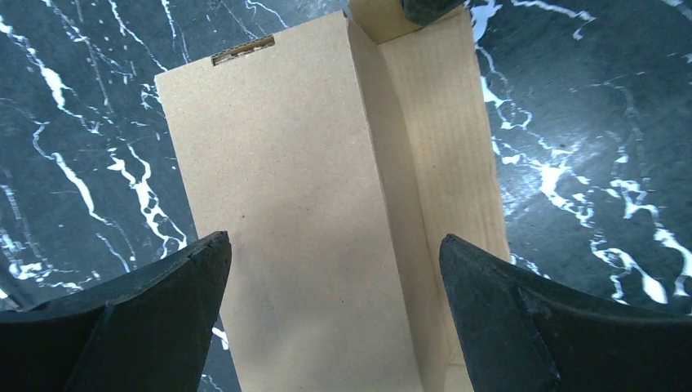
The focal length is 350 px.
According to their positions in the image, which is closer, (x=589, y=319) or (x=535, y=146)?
(x=589, y=319)

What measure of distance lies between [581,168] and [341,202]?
120 mm

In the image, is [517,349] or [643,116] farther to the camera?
[643,116]

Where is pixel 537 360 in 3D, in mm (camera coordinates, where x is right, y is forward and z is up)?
(44, 77, -36)

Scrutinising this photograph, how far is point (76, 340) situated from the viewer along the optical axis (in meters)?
0.06

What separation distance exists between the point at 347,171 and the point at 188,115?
7.6 cm

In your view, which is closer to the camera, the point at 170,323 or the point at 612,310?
the point at 612,310

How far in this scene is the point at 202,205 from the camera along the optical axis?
16.0 centimetres

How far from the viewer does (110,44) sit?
0.22 metres

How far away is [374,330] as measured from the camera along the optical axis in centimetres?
14.7

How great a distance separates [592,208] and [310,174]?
0.14 metres

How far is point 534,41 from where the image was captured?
0.540 ft

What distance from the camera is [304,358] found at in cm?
15.3

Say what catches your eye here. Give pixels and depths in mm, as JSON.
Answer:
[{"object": "paper box", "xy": [286, 205], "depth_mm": 149}]

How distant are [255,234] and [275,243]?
10 mm

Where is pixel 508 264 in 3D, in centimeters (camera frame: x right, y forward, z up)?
(5.1, 10.7, -2.0)

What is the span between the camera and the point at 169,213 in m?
0.23

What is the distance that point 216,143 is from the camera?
0.503ft
